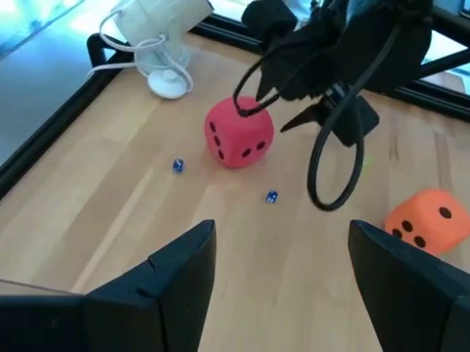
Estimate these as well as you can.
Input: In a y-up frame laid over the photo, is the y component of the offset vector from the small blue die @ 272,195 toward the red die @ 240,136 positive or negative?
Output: positive
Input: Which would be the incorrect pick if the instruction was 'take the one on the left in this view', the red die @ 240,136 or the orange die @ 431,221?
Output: the orange die
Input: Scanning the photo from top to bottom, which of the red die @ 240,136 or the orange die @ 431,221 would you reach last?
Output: the orange die
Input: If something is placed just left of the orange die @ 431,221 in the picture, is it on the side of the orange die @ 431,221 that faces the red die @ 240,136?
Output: yes
